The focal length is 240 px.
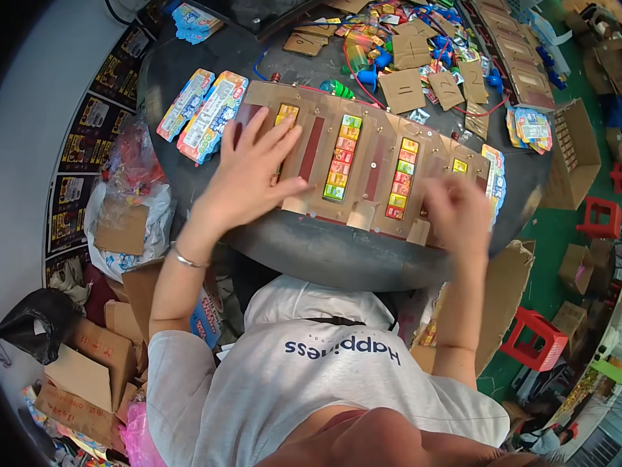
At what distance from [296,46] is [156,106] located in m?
0.31

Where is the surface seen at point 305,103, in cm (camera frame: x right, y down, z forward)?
(-1.2, -18.5, 30.7)

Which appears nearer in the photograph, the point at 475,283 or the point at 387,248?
the point at 475,283

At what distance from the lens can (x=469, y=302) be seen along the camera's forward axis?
28.1cm

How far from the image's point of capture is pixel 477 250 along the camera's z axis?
0.25 metres

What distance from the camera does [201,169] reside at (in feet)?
1.25

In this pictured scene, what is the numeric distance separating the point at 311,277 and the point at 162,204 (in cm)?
66.3

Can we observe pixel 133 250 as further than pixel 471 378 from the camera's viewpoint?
Yes

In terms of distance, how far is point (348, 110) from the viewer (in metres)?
0.31

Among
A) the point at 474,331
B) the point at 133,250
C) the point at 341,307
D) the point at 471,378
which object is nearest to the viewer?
the point at 471,378

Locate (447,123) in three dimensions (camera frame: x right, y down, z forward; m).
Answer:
(0.253, -0.213, 0.364)

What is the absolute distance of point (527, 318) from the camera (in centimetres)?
110.9

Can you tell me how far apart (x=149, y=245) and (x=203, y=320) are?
363 mm

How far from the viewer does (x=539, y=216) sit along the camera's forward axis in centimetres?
123.2

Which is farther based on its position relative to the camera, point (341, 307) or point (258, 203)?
point (341, 307)

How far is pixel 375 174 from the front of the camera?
1.061 feet

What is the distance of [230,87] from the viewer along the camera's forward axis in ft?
1.07

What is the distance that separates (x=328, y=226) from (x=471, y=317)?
0.28 m

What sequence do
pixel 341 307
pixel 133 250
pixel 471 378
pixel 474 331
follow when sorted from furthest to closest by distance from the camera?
pixel 133 250
pixel 341 307
pixel 474 331
pixel 471 378

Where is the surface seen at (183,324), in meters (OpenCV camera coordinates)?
(-0.201, 0.138, 0.314)

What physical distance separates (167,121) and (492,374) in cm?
278.5

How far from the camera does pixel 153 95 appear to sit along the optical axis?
0.36 metres

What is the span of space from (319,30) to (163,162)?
1.256ft
